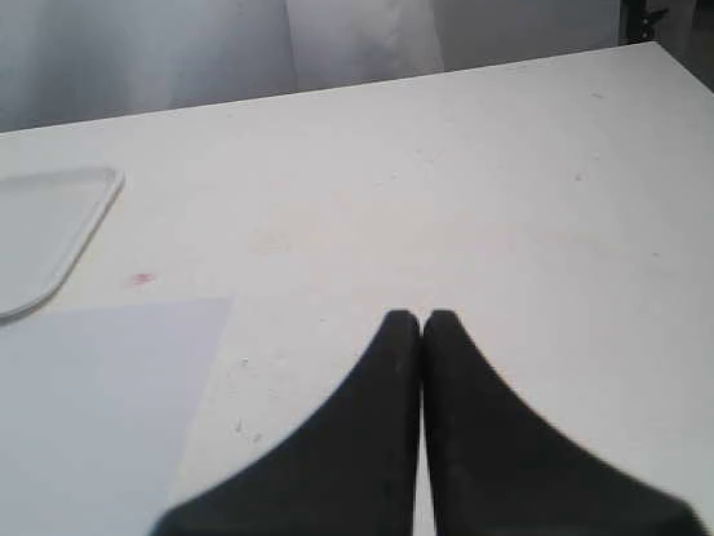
Find how much the paper at (91, 411) is above or below the end effector axis, per the wrist camera.
Down by 14.5 centimeters.

how much do we shift the wrist sideways to center the fingers on the paper at (91, 411)
Left by 17.1 centimeters.

Would the paper at (91, 411) remain out ahead of the end effector after it moves 30 centimeters forward?
No.

